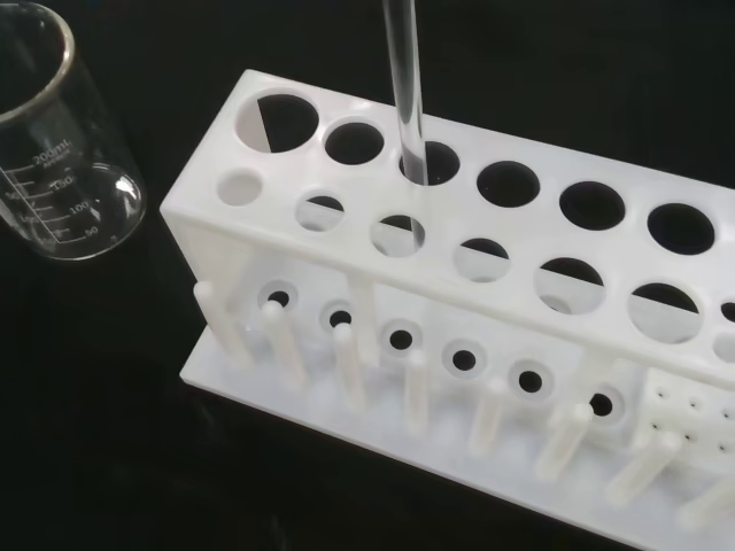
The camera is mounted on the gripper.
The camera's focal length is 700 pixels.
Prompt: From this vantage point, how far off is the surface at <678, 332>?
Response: Roughly 29.9 cm.

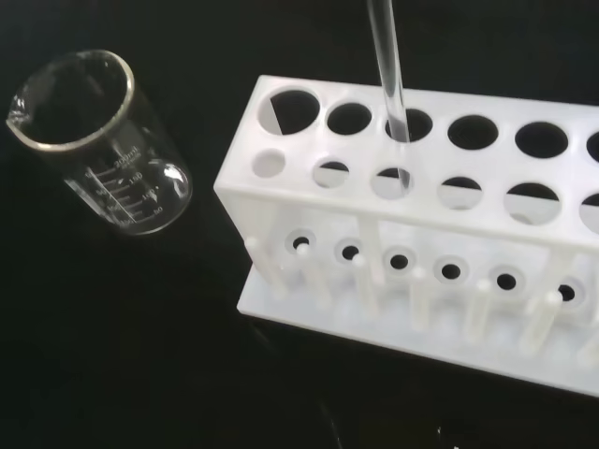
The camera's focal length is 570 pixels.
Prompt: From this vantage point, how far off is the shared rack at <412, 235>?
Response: Roughly 32.5 cm.

